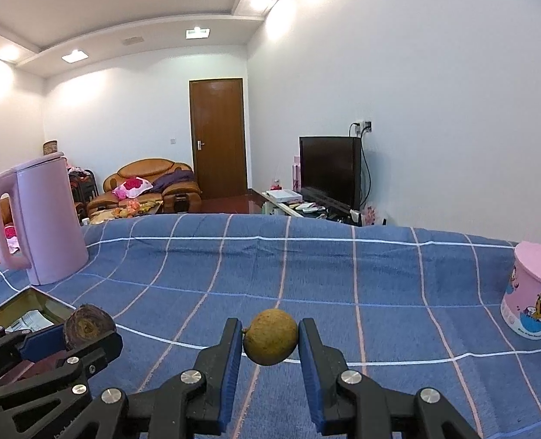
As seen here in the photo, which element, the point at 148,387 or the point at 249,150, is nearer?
the point at 148,387

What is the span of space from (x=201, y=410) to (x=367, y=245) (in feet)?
0.986

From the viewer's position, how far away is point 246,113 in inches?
165.69

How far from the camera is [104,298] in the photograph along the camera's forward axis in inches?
11.54

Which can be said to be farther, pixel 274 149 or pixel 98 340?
pixel 274 149

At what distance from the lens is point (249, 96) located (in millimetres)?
4089

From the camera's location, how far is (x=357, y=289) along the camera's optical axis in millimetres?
297

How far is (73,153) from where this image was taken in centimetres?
337.8

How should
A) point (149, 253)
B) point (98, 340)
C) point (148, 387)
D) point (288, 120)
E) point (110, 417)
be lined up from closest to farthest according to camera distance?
1. point (110, 417)
2. point (98, 340)
3. point (148, 387)
4. point (149, 253)
5. point (288, 120)

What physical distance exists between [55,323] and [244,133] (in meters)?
4.370

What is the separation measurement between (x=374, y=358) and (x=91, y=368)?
21.4 centimetres

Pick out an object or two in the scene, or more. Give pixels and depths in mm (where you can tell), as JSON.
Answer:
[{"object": "small round yellow-brown fruit", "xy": [270, 337], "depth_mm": 104}, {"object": "pink cartoon cup", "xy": [537, 293]}, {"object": "blue checked tablecloth", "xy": [351, 279], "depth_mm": 308}]

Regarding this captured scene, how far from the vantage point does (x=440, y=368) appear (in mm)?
168

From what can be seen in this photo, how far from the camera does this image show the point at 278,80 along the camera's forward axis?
2.824 metres

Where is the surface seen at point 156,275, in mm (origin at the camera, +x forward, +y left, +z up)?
(349, 162, -76)

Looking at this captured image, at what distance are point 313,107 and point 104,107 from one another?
3.381 metres

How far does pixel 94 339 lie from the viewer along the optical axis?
11.8cm

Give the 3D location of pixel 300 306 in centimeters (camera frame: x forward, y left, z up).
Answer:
(27.8, -3.3, -9.4)
